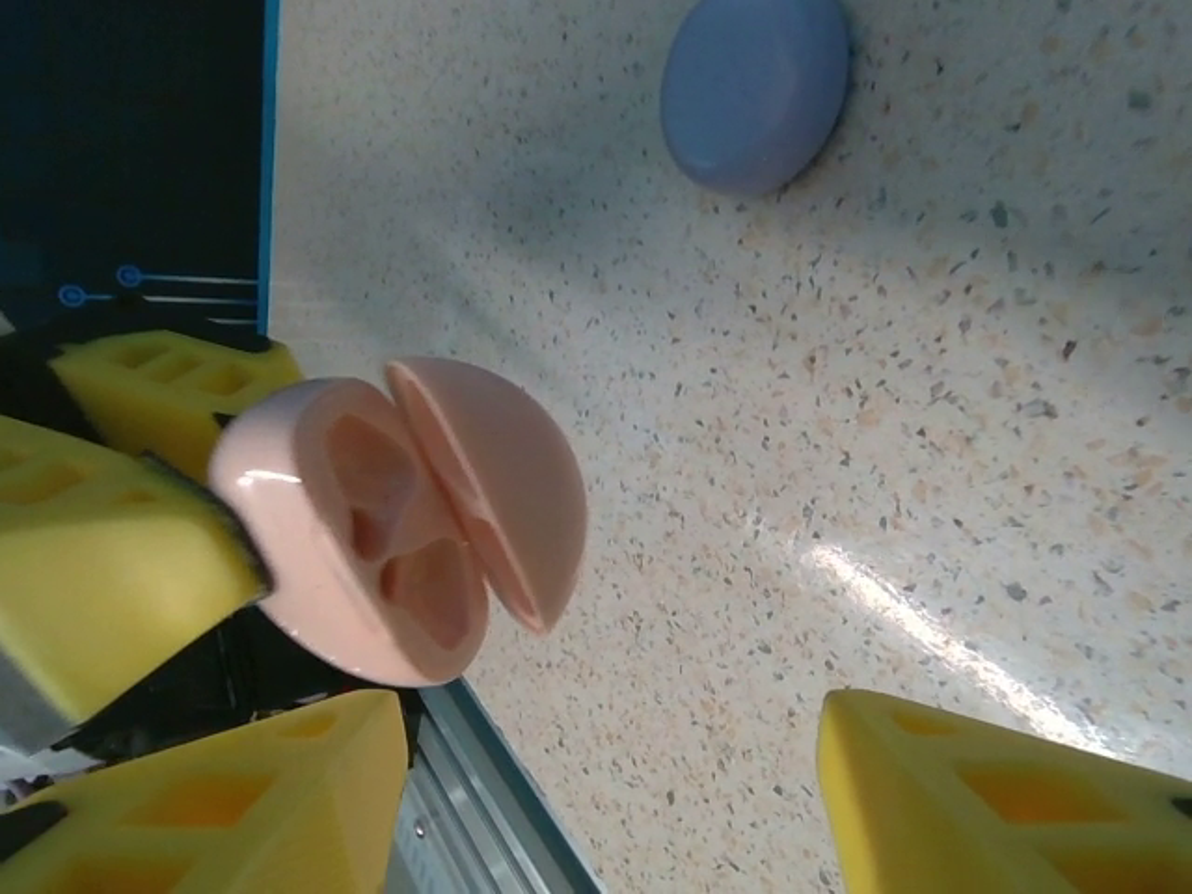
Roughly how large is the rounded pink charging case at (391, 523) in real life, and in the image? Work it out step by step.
Real span ≈ 4.7 cm
Endpoints: (274, 574), (568, 448)
Span in pixels = √((568 − 274)² + (574 − 448)²) = 320 px
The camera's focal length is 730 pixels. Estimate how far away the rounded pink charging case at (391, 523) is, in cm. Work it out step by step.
Distance from the camera = focal length × real span ÷ span in pixels = 730 × 4.7 ÷ 320 = 10.7 cm
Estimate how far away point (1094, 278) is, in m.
0.129
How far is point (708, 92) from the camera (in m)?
0.170
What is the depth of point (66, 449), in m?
0.110
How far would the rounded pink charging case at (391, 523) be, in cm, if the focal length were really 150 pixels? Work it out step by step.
Distance from the camera = focal length × real span ÷ span in pixels = 150 × 4.7 ÷ 320 = 2.2 cm
